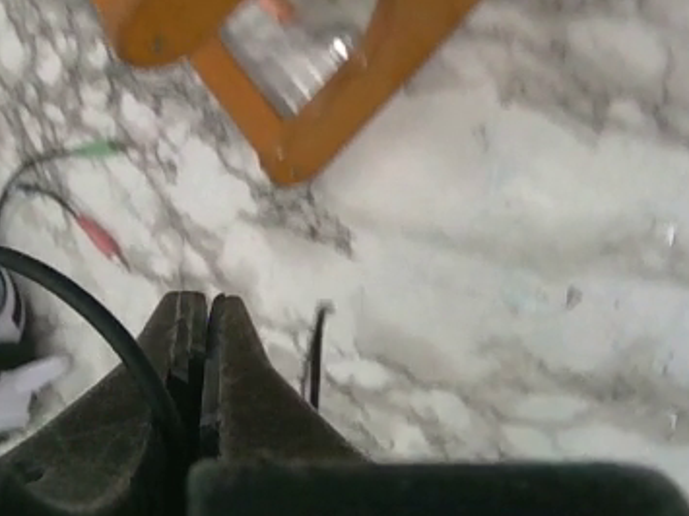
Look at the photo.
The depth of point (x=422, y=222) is 396 mm.
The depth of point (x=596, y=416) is 357 mm.
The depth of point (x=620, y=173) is 353 mm.
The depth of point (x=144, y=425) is 87 mm.
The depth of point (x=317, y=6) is 415 mm.
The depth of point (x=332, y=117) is 385 mm.
